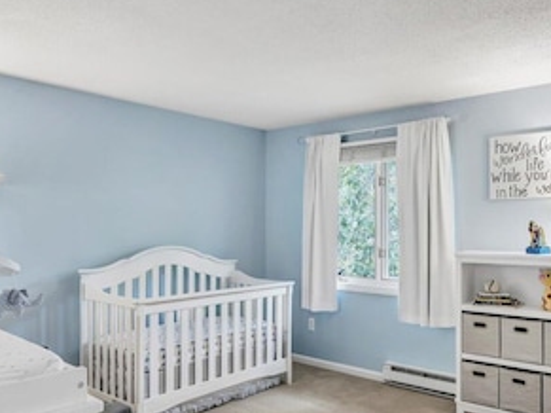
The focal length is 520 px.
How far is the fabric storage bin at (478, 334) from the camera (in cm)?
342.4
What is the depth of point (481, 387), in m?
3.398
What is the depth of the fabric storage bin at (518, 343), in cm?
326.2
